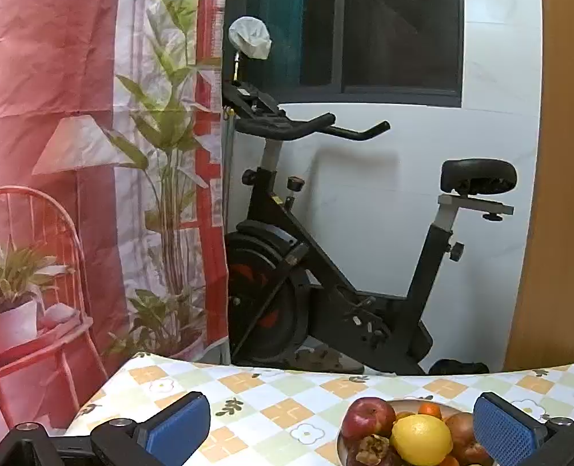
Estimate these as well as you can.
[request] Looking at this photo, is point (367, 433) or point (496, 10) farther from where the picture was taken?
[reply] point (496, 10)
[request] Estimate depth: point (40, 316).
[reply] 75 cm
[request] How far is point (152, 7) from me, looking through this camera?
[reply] 82 cm
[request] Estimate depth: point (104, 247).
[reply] 86 cm
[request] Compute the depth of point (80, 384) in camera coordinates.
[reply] 83 cm
